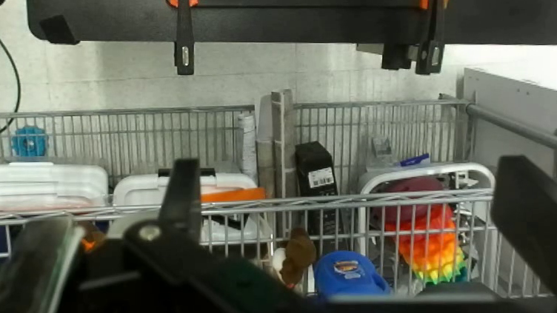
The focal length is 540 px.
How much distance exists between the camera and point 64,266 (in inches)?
4.01

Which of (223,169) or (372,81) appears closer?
(223,169)

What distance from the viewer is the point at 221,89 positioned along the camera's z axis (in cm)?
134.8

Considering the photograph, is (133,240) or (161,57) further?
(161,57)

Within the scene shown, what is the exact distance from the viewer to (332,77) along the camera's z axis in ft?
4.543

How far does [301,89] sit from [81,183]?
1.951 ft

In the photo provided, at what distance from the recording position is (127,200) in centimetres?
106.0

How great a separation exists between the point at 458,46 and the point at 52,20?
1115mm

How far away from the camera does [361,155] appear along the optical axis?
4.505 ft

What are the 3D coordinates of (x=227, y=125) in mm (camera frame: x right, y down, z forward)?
(-125, -76, 1310)

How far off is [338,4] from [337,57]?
2.646ft

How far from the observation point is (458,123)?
4.505 ft

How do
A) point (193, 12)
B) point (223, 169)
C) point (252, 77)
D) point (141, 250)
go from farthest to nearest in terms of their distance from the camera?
point (252, 77)
point (223, 169)
point (193, 12)
point (141, 250)

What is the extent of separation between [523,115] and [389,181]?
0.304 m

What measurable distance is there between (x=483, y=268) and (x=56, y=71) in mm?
1042

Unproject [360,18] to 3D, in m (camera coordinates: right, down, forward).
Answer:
(0.089, -0.151, 0.590)

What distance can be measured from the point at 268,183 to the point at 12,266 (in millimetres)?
1117

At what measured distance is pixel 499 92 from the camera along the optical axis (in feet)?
3.948

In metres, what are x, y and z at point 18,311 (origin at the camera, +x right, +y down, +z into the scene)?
(-0.044, 0.026, 0.091)

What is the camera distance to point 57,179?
41.18 inches

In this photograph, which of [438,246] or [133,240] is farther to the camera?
[438,246]

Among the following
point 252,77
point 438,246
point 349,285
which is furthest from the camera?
point 252,77

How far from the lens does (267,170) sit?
4.022 ft
